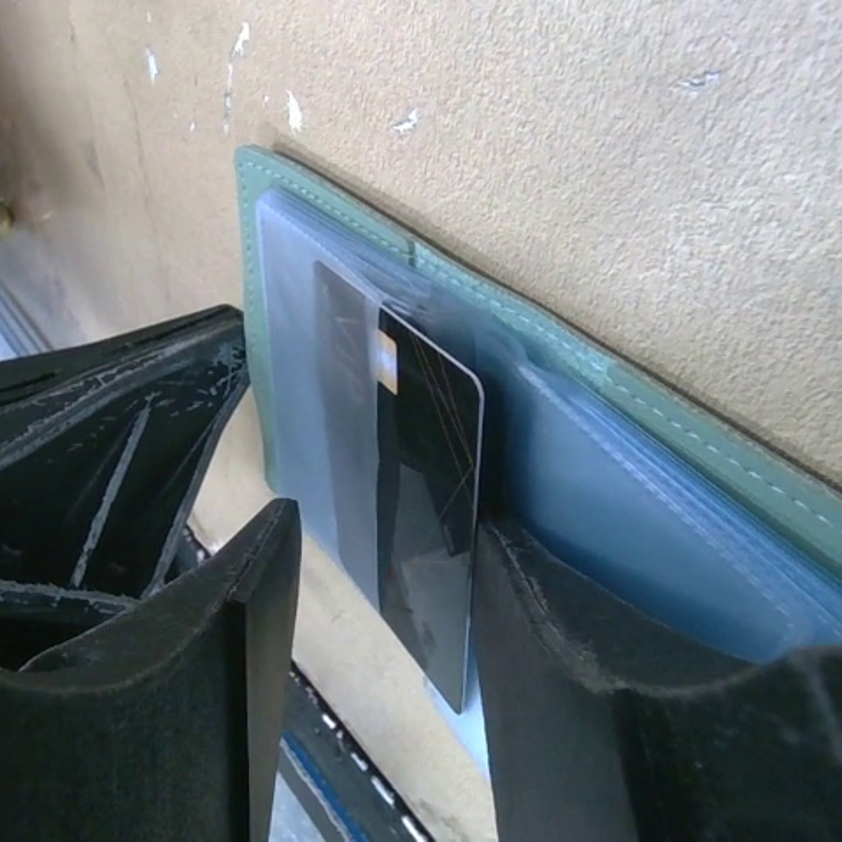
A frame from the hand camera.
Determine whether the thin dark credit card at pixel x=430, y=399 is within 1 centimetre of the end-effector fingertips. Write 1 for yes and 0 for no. 0
